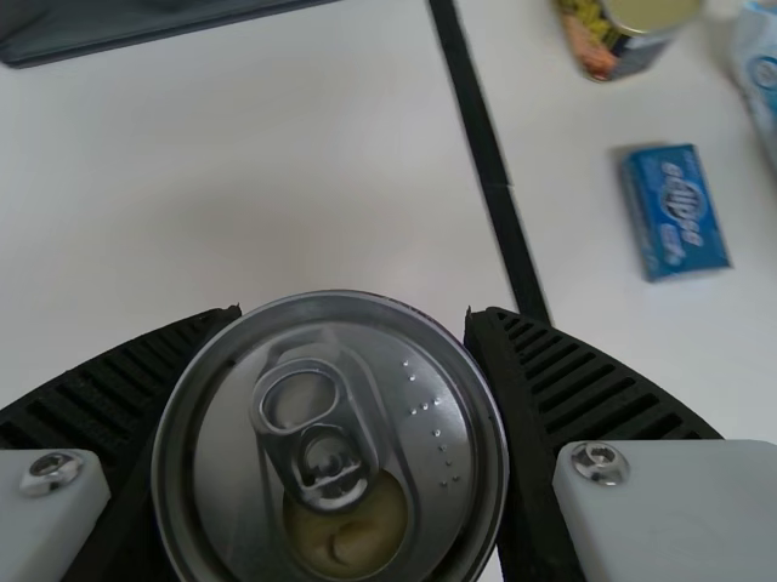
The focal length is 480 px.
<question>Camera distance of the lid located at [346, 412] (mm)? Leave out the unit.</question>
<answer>77</answer>
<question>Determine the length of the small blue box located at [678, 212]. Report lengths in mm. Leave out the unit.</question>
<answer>78</answer>
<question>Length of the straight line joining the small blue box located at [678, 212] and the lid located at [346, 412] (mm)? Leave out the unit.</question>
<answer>266</answer>
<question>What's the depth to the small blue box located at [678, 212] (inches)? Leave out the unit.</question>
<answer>10.6</answer>
